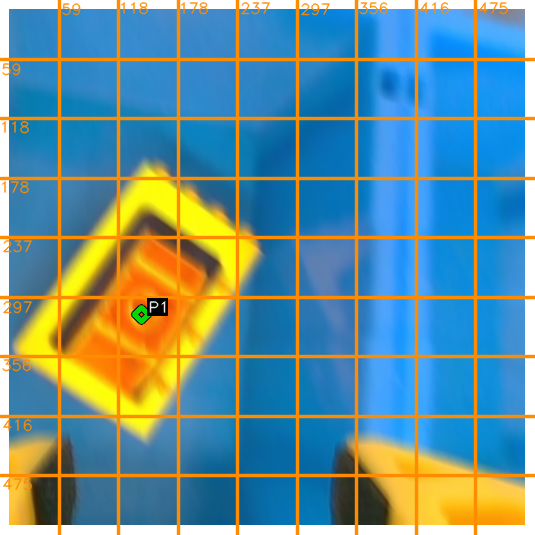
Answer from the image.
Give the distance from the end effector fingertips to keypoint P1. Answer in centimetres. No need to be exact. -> 15 centimetres
